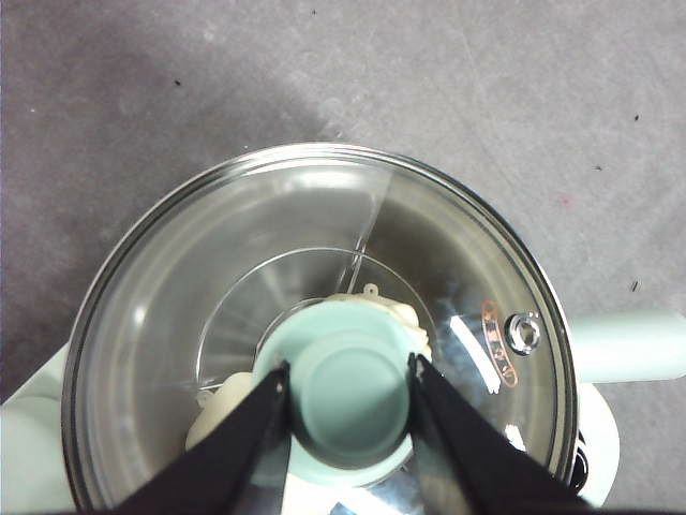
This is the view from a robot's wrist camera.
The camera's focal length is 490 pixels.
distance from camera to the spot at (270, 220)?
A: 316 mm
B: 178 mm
B: 178 mm
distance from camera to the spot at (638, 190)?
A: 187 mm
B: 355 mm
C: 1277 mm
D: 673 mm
B: 355 mm
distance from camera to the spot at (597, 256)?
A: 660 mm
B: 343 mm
B: 343 mm
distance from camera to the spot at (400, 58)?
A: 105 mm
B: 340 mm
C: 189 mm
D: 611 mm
B: 340 mm
